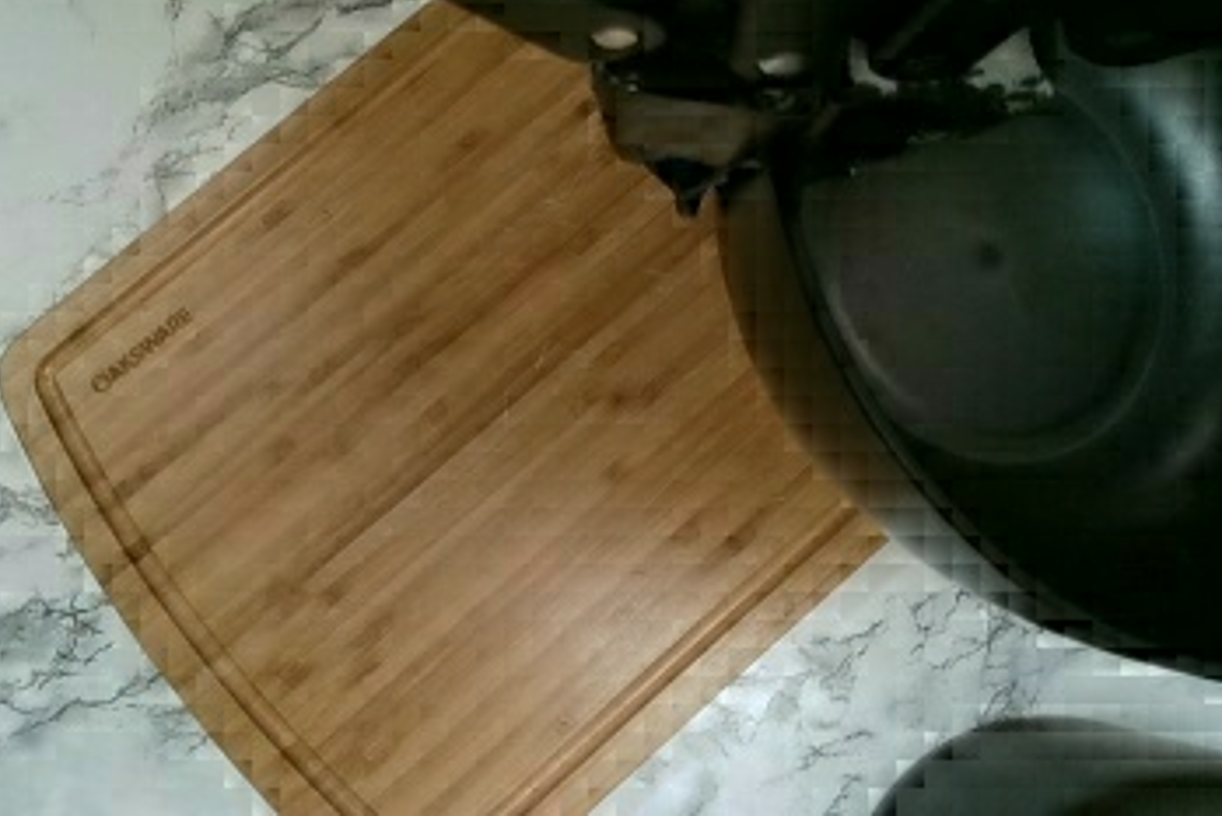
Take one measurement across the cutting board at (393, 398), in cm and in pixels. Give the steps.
Physical size ≈ 29.6 cm
Edge pixels: (216, 180), (668, 738)
Size in the image = √((668 − 216)² + (738 − 180)²) = 718 px
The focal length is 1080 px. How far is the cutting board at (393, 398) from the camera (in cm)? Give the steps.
Distance from the camera = focal length × physical size / size in the image = 1080 × 29.6 / 718 = 44.5 cm
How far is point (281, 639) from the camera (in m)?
0.43
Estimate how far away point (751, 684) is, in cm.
41.8
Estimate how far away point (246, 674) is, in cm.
42.6
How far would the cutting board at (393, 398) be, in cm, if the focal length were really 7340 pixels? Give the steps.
Distance from the camera = focal length × physical size / size in the image = 7340 × 29.6 / 718 = 302.6 cm
